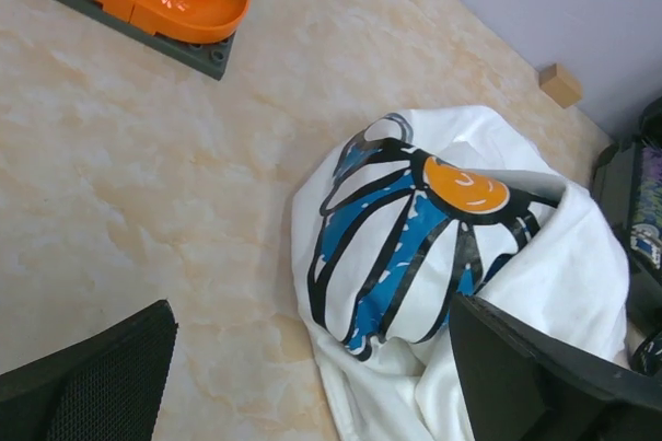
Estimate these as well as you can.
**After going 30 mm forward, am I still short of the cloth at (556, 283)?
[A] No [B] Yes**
[B]

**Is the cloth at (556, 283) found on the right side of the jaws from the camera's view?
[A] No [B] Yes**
[B]

